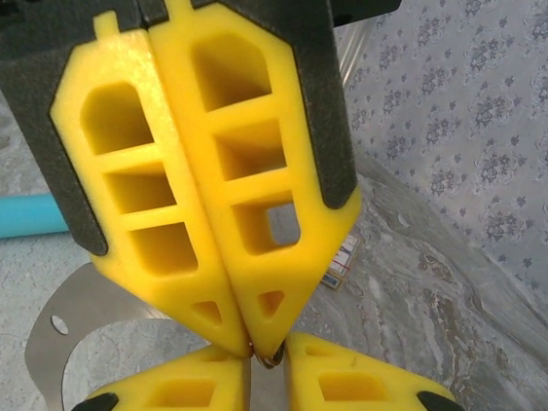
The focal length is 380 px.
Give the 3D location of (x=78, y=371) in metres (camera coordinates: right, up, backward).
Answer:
(-0.125, -0.106, -0.237)

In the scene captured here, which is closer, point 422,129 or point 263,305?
point 263,305

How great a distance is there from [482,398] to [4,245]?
419 mm

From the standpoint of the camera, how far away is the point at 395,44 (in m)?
0.72

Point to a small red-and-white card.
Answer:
[339,265]

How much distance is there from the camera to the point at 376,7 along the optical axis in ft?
0.33

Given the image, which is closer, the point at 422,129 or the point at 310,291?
the point at 310,291

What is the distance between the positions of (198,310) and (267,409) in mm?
223

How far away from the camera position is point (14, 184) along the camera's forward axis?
35.6 cm

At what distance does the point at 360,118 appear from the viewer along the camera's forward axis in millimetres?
793

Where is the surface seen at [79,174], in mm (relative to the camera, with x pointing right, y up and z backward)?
(-31, 5, -60)

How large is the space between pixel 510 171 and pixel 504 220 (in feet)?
0.23

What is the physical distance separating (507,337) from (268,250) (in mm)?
446

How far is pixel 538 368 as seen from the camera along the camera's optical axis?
1.260 feet

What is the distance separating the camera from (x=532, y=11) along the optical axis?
1.743 ft

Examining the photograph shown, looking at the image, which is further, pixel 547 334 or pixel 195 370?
pixel 547 334

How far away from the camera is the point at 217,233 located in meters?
0.06

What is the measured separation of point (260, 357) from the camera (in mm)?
75
